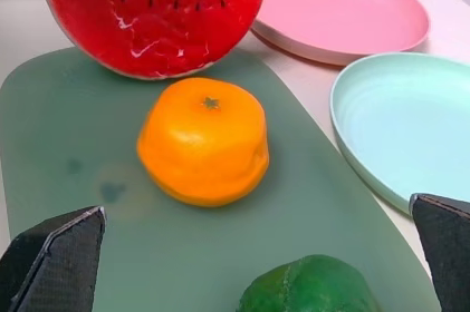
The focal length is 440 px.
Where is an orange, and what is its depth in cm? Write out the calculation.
Pixel: (202, 144)
Endpoints: (145, 122), (268, 162)
Size in pixels = √((268 - 145)² + (162 - 122)²) = 129 px
True size ≈ 7.0 cm
Depth = focal length × true size / size in pixels = 440 × 7.0 / 129 = 23.9 cm
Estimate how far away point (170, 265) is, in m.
0.225
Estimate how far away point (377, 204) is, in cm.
27.4
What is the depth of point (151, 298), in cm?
21.2
